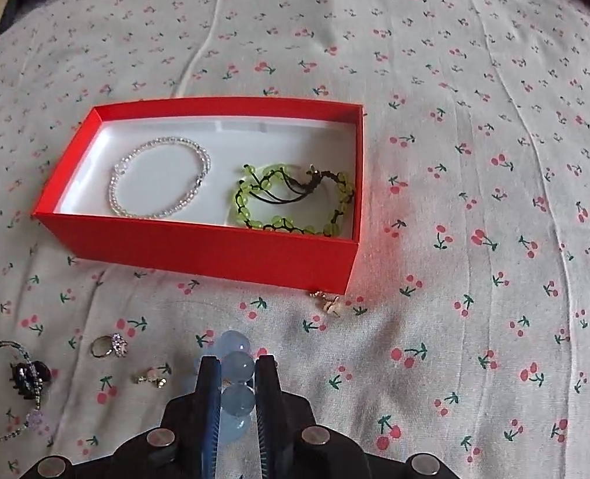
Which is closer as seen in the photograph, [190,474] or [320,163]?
[190,474]

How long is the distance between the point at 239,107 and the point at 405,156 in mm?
116

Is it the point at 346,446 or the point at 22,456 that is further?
the point at 22,456

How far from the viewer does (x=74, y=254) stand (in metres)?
0.206

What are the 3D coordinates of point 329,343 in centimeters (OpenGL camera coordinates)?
(1.9, -5.3, -17.9)

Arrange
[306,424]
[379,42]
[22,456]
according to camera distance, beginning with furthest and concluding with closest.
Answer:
[379,42], [22,456], [306,424]

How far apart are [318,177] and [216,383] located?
0.121 metres

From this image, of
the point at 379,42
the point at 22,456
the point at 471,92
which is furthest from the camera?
the point at 379,42

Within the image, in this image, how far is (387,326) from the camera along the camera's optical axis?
0.588 feet

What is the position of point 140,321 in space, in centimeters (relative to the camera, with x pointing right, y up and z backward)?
(-8.8, -4.6, -18.8)

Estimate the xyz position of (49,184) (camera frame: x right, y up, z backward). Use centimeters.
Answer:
(-14.4, 3.7, -17.6)

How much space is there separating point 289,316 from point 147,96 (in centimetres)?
23.2

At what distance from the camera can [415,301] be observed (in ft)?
0.601

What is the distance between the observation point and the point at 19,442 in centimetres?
14.3

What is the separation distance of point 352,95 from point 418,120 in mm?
54

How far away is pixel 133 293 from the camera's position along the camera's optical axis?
19.5 centimetres

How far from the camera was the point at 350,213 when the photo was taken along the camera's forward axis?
0.558 ft

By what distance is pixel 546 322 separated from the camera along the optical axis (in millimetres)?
171

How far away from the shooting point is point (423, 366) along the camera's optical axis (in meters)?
0.167

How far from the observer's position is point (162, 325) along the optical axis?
18.7 cm

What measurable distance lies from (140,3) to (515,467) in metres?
0.564

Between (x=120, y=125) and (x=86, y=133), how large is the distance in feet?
0.080

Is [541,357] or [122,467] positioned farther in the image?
[541,357]
